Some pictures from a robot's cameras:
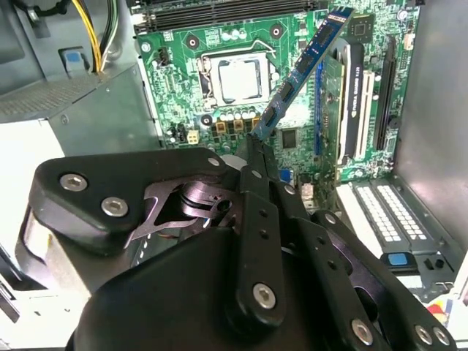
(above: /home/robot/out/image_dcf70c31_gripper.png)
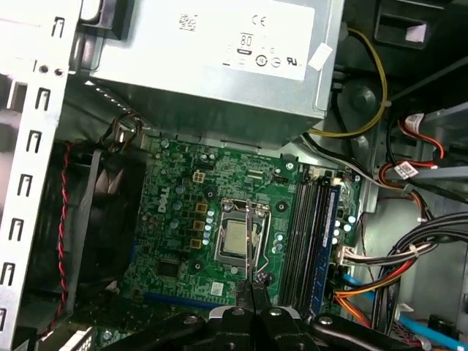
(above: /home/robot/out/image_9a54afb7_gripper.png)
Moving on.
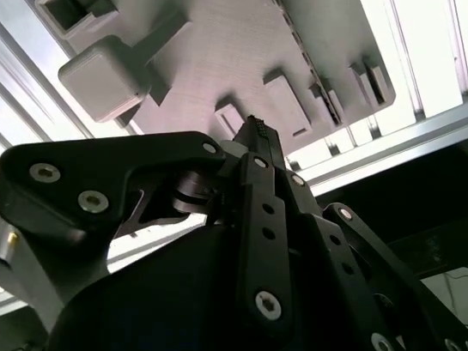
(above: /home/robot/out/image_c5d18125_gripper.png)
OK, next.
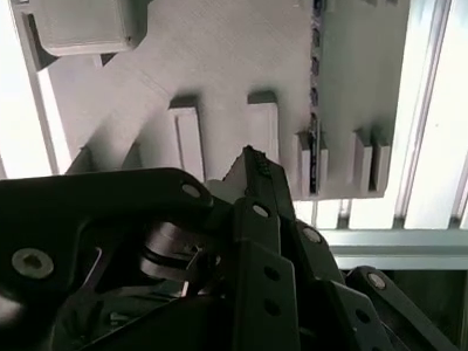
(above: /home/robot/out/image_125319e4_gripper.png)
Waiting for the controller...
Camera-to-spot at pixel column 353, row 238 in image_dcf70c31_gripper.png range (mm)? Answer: Looks like 113 millimetres.
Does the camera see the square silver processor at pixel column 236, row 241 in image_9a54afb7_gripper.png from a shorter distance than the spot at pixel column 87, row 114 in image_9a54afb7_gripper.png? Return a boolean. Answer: False
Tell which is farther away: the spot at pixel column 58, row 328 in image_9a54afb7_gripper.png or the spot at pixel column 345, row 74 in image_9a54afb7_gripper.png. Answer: The spot at pixel column 345, row 74 in image_9a54afb7_gripper.png, by depth.
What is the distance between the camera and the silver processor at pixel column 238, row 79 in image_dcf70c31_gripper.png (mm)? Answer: Estimated at 270 millimetres.
